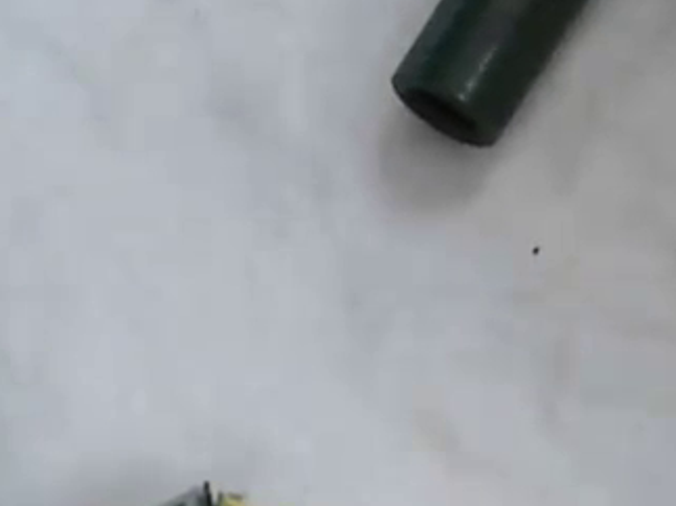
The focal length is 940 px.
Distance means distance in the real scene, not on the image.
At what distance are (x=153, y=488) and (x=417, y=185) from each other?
66 millimetres

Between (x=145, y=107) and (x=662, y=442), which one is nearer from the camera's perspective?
(x=662, y=442)

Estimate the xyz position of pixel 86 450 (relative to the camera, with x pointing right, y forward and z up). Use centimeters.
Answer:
(-4.3, 15.6, -3.3)

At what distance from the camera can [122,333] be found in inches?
6.35

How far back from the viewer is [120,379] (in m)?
0.159

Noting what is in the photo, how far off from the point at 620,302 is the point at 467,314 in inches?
0.89

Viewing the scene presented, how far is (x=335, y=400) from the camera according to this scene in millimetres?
149

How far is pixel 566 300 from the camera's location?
0.146m

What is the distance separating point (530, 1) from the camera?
0.145 metres

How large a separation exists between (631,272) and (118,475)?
88mm

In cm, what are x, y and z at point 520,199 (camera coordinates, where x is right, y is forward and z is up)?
(2.9, 15.3, 0.8)

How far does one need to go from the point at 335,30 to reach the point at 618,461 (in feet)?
0.279

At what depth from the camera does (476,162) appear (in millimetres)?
156

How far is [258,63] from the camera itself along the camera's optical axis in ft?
0.555

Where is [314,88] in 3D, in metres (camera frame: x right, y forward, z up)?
(-0.004, 0.166, 0.028)

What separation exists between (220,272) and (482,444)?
52mm

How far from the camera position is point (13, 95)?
0.179 metres

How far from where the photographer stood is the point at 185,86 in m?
0.171

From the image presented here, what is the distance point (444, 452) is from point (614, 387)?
0.026m
